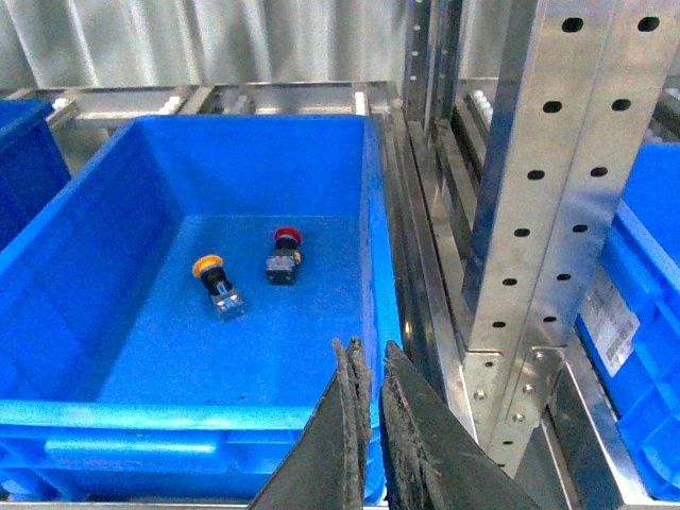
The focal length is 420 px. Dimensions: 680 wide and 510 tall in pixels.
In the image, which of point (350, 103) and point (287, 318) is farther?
point (350, 103)

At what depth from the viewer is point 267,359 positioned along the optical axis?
47.7 centimetres

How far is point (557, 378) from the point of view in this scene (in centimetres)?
43.4

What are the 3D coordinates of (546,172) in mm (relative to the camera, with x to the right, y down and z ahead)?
(144, -61, 293)

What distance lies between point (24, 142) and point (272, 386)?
530 mm

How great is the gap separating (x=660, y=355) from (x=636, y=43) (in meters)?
0.23

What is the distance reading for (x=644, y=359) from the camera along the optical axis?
1.110ft

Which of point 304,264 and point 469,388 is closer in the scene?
point 469,388

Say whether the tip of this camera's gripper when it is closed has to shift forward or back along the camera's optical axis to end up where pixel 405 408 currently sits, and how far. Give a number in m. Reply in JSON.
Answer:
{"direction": "back", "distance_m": 0.022}

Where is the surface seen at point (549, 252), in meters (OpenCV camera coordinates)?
(0.167, -0.006, 0.336)

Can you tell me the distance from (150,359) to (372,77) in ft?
2.90

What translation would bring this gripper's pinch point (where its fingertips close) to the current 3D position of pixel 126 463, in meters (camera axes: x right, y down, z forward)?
(-0.141, 0.105, 0.161)

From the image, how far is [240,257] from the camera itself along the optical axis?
1.991 ft

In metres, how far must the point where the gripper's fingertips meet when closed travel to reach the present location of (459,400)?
0.32

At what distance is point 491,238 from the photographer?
326mm

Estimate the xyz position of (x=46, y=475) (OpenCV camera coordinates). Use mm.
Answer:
(-218, 160, 310)

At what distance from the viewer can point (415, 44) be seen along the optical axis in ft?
2.99

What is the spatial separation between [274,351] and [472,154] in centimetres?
56.4

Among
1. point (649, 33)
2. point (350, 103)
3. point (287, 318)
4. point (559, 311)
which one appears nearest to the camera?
point (649, 33)

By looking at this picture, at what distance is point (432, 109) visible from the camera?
94.2 cm

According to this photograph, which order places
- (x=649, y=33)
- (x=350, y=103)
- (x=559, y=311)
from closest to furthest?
(x=649, y=33) → (x=559, y=311) → (x=350, y=103)

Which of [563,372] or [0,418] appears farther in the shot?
[563,372]

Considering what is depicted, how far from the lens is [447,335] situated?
1.474 ft

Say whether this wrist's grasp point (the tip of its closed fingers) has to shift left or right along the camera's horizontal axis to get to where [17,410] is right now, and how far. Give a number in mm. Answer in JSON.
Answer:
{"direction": "left", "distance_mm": 200}

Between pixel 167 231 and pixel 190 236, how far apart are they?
36mm

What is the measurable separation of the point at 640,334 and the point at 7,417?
0.46m

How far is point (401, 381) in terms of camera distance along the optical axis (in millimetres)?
83
